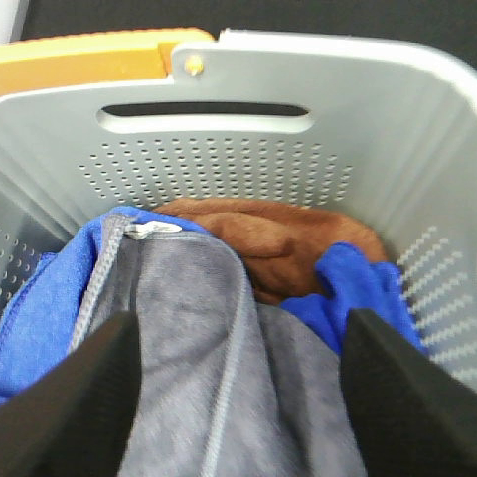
lateral delta fingertips to the brown cloth located at (272, 233)
Roughly is fine.
Right by 2 centimeters.
Ignoring left-right and up-down, how far ahead of the fingers along the tool axis is the blue cloth located at (32, 307)? Roughly is fine.
13 centimeters.
Give me the in-plane correction for aiming the gripper at the grey basket located at (400, 129). Roughly is fine.
Right by 8 centimeters / up by 3 centimeters.
For this frame, decide whether the end effector is aligned with the towel located at (184, 297) to within 3.2 centimeters. Yes or no?
No.
Could you work out how far sideways the hand needs to shift to line up with the blue cloth located at (32, 307)? Roughly is fine.
Left by 11 centimeters.
